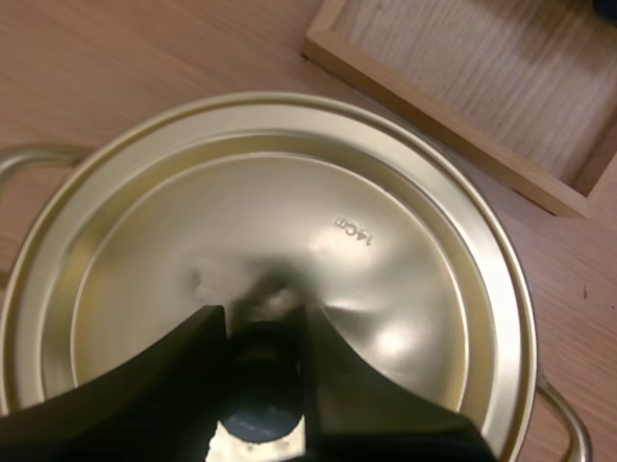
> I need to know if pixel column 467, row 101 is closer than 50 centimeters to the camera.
Yes.
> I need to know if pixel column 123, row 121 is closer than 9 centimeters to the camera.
No.
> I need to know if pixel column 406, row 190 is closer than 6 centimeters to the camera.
No.
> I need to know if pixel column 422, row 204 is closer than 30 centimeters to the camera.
Yes.
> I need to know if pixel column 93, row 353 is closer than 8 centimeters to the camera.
No.
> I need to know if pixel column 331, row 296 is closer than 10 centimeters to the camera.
No.
